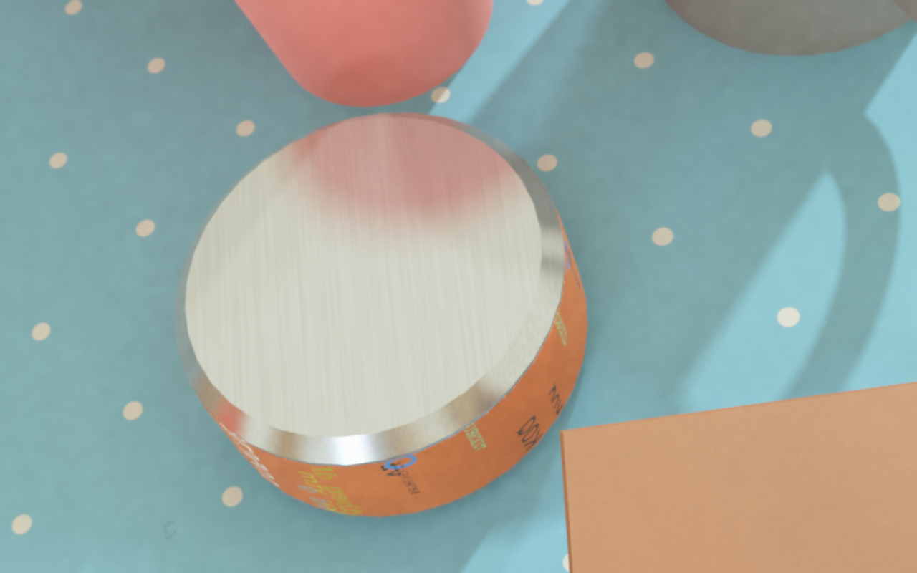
Measured in 3D, the distance from the can located at (383, 314) to pixel (563, 328) is 3.7cm.
The distance between the lens and the can located at (383, 314) is 37.3cm.
From the camera's viewpoint, the closer of pixel (399, 107) and pixel (665, 508) is pixel (665, 508).
Pixel (151, 76) sits 46.8cm from the camera.
The depth of pixel (563, 328) is 37.5cm.
A string stretched from pixel (263, 431) to pixel (151, 76) would measure 13.6cm.
